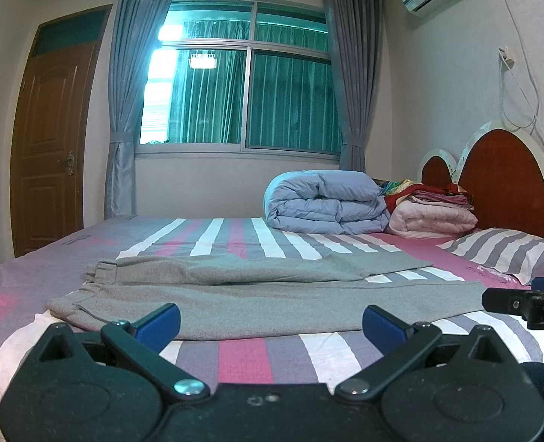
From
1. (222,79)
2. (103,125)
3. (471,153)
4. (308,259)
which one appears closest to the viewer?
(308,259)

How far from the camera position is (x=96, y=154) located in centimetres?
175.7

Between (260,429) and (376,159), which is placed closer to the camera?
(260,429)

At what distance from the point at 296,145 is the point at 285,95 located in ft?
1.412

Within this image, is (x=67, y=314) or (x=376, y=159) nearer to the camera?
(x=67, y=314)

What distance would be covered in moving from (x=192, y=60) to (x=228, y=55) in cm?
28.9

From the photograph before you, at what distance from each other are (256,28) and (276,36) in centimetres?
18.9

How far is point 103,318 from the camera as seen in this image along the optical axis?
0.318 metres

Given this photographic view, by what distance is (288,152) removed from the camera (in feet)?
6.848

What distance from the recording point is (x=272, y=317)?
39.0cm

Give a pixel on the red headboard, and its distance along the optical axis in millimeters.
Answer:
(505, 173), 1008 millimeters

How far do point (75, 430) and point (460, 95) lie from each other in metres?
2.021

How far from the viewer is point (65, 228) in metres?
1.746

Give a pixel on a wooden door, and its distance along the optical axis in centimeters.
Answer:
(50, 135), 163.1 centimeters

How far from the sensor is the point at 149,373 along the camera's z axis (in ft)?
0.199

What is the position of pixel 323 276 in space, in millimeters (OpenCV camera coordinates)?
(106, 114, 563)

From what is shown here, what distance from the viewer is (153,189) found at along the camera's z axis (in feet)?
6.189

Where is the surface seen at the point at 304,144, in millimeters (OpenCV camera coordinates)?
(259, -615, 2165)

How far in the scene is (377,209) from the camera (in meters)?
1.213

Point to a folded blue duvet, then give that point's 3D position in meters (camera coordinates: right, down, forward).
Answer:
[325, 203], at (0.228, -0.077, 1.185)
